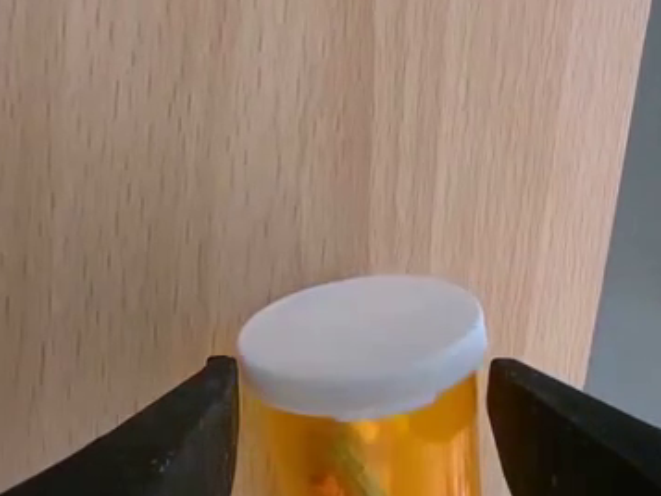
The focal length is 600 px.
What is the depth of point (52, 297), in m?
0.109
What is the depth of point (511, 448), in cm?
9.6
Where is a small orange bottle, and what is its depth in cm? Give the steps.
Position in the image: (363, 348)
Edge pixels: (267, 441), (476, 441)
Size in pixels = 476 - 267 = 209 px
Real size ≈ 4.0 cm
Distance = focal length * real size / size in pixels = 600 * 4.0 / 209 = 11.5 cm
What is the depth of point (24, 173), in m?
0.104
